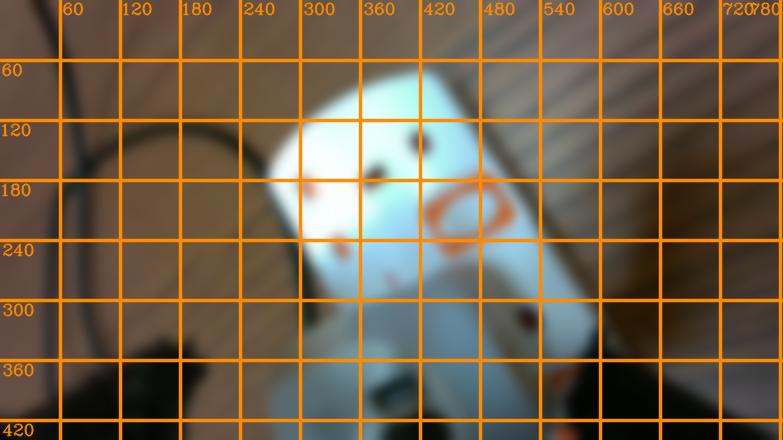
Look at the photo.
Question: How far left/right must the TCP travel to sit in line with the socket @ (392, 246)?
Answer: Best guess: 0.1 cm to the right.

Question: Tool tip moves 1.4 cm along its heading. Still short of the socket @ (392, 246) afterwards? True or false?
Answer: True.

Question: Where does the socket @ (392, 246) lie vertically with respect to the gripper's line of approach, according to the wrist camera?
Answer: 1.6 cm up in the tool frame.

